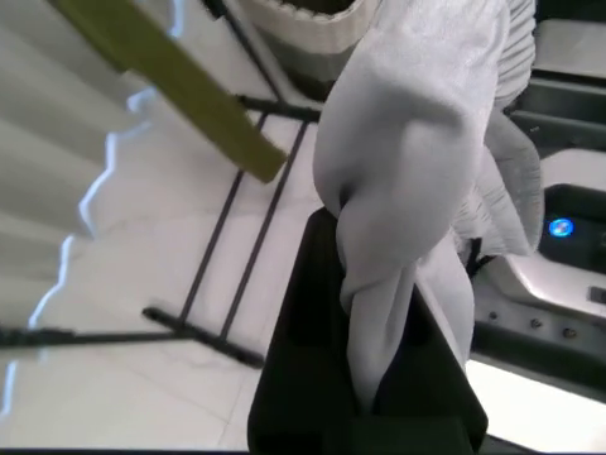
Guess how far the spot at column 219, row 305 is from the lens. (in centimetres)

121.8 centimetres

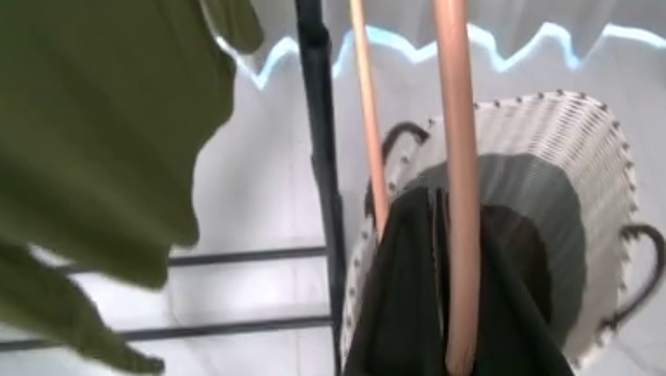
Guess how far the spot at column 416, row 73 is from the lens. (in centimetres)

136.5 centimetres

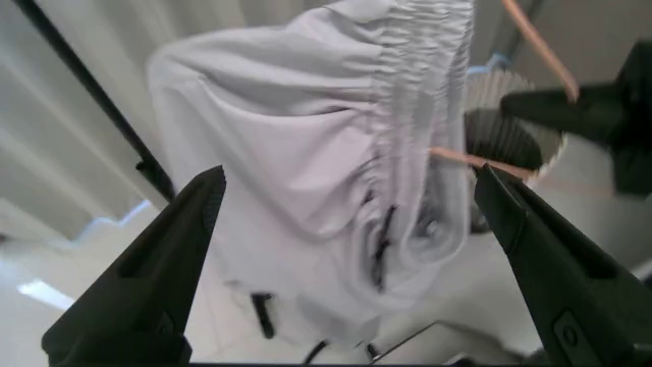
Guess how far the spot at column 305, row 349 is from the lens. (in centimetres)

113.4 centimetres

